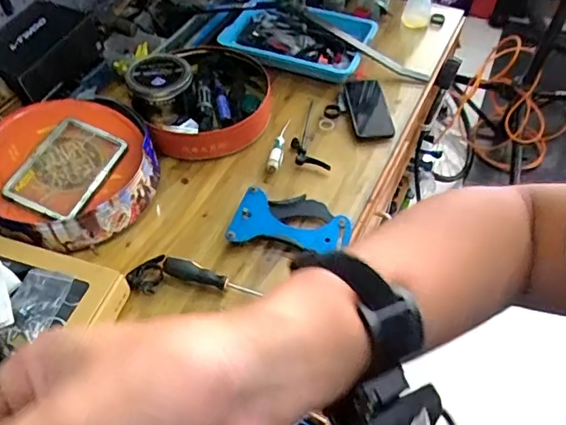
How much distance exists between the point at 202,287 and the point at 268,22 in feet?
2.27

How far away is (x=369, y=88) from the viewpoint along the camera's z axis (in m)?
1.05

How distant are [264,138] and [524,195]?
687 mm

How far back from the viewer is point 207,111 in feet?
3.23

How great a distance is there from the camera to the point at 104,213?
0.78 meters

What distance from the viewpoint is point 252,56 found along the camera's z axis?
3.620 ft

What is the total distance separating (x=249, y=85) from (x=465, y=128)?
1509mm

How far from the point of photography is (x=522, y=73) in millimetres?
2343

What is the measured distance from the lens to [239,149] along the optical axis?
95.3cm

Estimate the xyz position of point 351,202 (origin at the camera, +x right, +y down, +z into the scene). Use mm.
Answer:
(127, -18, 940)

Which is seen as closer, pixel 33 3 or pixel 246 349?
pixel 246 349

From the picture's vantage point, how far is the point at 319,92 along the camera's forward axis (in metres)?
1.09

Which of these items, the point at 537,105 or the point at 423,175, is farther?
the point at 537,105

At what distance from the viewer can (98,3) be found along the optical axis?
1.07 metres

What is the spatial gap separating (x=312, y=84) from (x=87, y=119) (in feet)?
1.59

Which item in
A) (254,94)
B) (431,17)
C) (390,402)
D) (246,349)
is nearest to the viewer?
(246,349)

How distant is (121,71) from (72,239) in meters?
0.44

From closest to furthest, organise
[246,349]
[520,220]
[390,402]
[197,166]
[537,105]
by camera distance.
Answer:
[246,349] < [390,402] < [520,220] < [197,166] < [537,105]

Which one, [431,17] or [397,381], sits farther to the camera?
[431,17]

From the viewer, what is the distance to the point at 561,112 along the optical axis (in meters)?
2.47

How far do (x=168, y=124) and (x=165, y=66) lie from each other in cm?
11.1

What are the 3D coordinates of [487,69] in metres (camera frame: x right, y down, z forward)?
(0.847, -0.595, 2.113)

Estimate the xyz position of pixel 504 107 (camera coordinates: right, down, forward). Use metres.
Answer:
(1.071, -0.506, 2.467)
